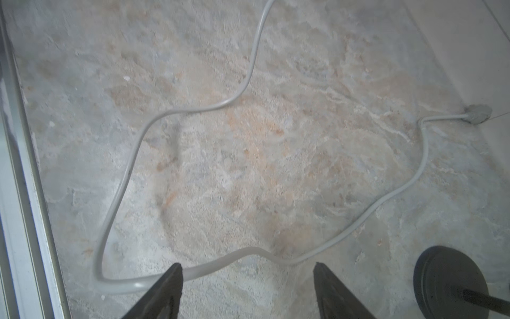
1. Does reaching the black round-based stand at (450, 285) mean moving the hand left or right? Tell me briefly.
The black round-based stand lies to the gripper's right.
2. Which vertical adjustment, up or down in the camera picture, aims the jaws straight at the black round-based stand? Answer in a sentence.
As shown by the wrist cam, the gripper reaches the black round-based stand in aim by moving down.
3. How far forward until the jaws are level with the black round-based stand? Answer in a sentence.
The axial distance from the jaws to the black round-based stand is 9.8 cm.
